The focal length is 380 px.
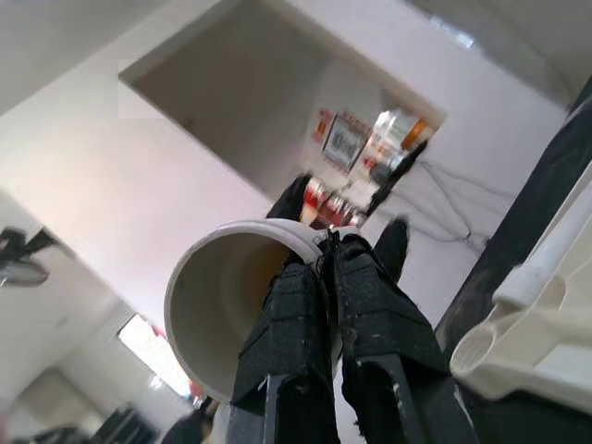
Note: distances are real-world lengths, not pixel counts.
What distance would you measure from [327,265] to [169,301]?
0.045 meters

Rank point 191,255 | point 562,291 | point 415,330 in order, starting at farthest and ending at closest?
1. point 562,291
2. point 191,255
3. point 415,330

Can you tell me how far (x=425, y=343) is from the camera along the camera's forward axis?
62mm

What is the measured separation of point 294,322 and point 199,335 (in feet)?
0.167

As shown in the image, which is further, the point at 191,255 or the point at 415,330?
the point at 191,255

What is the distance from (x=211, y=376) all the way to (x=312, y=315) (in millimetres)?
50

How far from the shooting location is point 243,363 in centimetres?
6.7

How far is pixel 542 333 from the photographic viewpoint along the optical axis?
0.288 meters

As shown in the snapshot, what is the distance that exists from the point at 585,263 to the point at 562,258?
6.5cm

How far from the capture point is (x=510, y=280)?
0.364m

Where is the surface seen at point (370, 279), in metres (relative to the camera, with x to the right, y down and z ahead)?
(0.015, 0.012, 0.074)

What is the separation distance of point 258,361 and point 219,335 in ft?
0.168

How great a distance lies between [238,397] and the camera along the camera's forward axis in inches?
2.43

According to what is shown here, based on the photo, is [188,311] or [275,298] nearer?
[275,298]

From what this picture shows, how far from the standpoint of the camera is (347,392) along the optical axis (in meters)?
0.065

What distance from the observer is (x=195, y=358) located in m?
0.104

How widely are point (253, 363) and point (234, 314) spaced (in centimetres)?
5.4

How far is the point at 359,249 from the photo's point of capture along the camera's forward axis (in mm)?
90

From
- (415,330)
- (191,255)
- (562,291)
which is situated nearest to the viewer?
(415,330)

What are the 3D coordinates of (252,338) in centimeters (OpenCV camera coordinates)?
(-0.8, 2.3, 7.0)

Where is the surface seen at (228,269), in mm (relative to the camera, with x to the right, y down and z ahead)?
(-22, 17, 118)

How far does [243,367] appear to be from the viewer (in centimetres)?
6.6

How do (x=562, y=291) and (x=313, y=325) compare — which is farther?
(x=562, y=291)
